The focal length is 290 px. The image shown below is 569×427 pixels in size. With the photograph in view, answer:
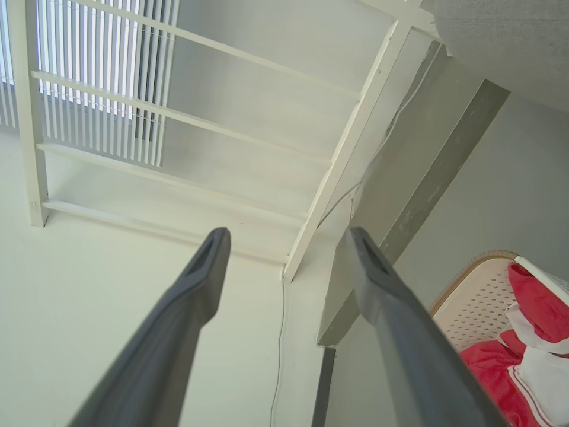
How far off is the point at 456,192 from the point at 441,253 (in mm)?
150

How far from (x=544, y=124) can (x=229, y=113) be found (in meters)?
0.84

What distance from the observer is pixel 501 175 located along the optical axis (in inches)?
23.11

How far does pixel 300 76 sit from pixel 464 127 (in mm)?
402

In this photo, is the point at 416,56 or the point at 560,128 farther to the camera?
the point at 416,56

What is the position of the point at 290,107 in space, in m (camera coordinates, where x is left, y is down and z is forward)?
(-0.021, -0.365, 0.995)

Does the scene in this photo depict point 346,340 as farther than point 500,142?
Yes

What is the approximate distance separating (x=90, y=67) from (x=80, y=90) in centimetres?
6.8

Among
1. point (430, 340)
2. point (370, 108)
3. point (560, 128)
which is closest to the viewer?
point (430, 340)

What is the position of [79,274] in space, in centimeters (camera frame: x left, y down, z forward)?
(64.7, 19.3, 89.4)

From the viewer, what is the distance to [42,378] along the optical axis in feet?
2.67

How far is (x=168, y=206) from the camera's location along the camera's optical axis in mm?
1008

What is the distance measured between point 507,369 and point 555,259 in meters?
0.19

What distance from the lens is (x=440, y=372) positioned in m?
0.06

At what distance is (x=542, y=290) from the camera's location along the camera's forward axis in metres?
0.38

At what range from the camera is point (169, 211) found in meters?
1.01

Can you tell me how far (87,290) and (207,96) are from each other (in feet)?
2.42

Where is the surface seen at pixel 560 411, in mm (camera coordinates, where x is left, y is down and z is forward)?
(-338, 242, 341)

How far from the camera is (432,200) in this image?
0.75 meters

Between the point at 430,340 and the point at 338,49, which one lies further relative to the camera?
the point at 338,49

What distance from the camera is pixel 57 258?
88.7 cm

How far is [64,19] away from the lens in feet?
2.24

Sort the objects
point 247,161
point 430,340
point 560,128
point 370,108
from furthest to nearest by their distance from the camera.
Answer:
point 247,161 > point 370,108 > point 560,128 > point 430,340
